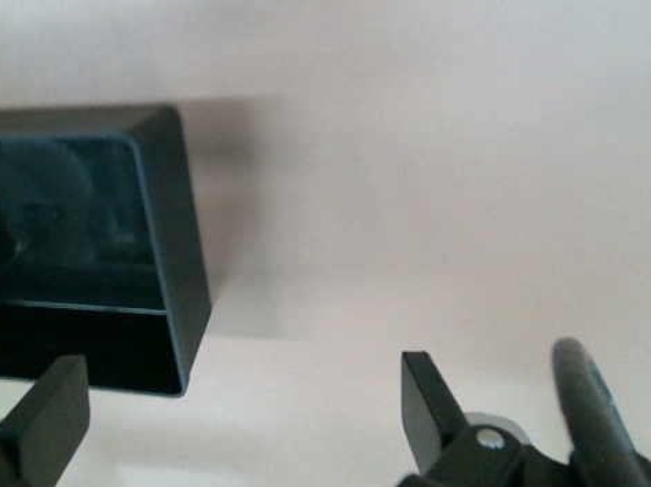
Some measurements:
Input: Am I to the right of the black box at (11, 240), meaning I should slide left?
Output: yes
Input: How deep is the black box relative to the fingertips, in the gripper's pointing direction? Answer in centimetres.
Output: For the fingertips to be even with the black box, the arm must advance 35.1 centimetres.
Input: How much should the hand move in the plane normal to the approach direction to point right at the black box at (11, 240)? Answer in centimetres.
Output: The in-plane displacement from the gripper axis to the black box at (11, 240) amounts to 24.8 centimetres to the left and 5.2 centimetres down.
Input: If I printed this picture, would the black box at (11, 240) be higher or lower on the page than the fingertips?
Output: The black box at (11, 240) is higher in the picture.
